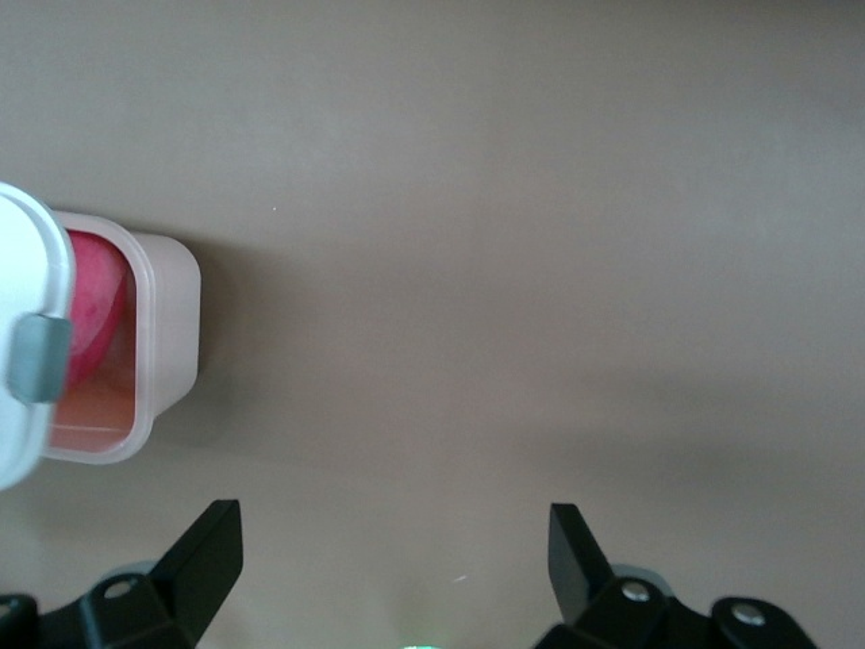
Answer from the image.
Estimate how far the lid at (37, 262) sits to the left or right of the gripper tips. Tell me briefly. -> For the lid at (37, 262): 28.1 centimetres to the left.
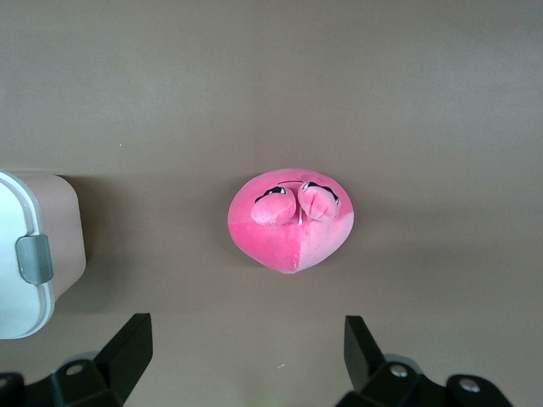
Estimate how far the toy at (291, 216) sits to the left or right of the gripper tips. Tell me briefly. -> For the toy at (291, 216): 3.4 centimetres to the right.
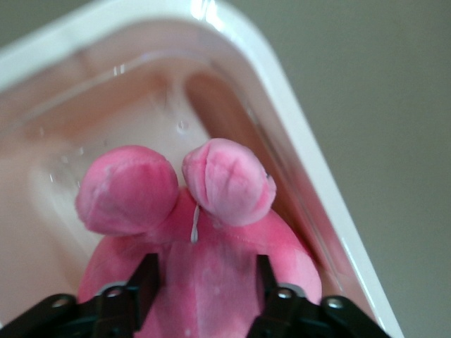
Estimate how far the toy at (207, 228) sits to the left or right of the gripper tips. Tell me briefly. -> For the toy at (207, 228): 0.1 centimetres to the left.
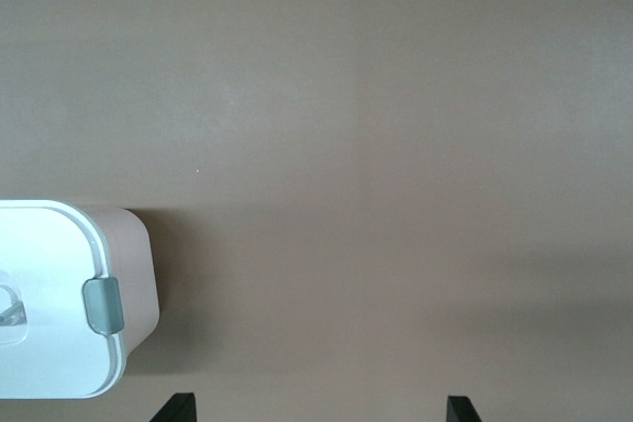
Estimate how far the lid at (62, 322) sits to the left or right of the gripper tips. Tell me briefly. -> For the lid at (62, 322): 31.2 centimetres to the left.
